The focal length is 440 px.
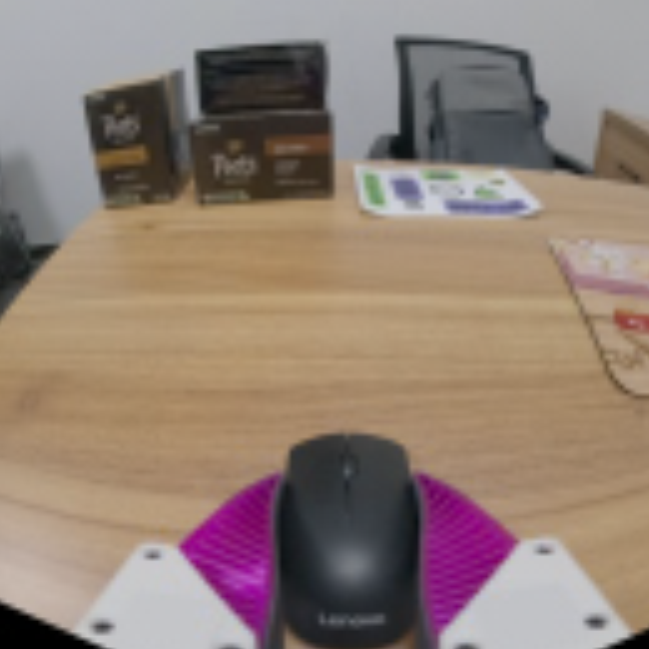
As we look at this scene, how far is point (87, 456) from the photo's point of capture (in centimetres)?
21.2

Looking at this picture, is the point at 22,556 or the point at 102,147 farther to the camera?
the point at 102,147

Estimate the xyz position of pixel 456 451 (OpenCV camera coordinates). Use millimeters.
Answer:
(67, 66, 212)

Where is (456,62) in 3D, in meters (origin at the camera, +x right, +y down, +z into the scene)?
(0.366, -0.750, 1.043)

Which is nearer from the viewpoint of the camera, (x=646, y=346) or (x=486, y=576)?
(x=486, y=576)

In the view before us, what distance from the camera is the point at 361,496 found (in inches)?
5.10

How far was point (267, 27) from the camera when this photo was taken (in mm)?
1302

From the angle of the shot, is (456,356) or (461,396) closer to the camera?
(461,396)

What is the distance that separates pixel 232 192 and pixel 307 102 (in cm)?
12.2

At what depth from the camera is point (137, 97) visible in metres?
0.383

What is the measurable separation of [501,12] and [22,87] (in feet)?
6.627

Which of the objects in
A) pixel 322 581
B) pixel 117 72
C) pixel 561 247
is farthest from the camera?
pixel 117 72

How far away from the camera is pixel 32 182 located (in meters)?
1.639

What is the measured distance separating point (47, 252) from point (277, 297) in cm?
209.8

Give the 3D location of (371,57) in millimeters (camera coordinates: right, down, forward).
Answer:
(157, -971, 1370)

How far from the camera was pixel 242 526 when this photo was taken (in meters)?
0.113

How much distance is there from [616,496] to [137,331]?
32.1 centimetres

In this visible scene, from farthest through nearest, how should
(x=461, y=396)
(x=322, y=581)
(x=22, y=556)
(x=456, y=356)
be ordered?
1. (x=456, y=356)
2. (x=461, y=396)
3. (x=22, y=556)
4. (x=322, y=581)

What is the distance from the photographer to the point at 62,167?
63.33 inches

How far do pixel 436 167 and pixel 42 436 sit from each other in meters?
0.512

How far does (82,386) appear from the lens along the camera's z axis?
25.3cm

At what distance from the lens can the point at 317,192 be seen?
44.7cm

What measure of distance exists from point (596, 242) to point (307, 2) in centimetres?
141.0
